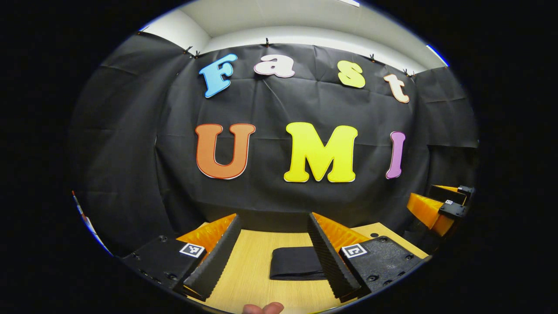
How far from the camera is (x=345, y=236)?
0.09 m

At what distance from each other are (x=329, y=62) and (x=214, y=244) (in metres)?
0.91

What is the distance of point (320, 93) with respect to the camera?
57.2 cm

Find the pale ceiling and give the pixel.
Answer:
(279, 17)

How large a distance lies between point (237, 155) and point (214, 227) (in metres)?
0.52

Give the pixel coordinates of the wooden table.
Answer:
[257,270]

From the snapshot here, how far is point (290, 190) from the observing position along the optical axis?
0.59 m

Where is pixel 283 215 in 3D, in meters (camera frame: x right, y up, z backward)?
(0.026, -0.291, -0.601)

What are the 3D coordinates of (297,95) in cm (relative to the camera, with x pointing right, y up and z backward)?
(8.7, 33.4, -57.3)

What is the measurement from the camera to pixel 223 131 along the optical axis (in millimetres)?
609

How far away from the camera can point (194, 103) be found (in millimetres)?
610

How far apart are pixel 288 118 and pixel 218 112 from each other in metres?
0.35

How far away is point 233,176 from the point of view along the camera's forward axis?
601mm

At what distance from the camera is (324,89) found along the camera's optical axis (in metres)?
0.57

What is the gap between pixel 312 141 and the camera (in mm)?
579

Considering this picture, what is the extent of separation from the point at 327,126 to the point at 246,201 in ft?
1.72
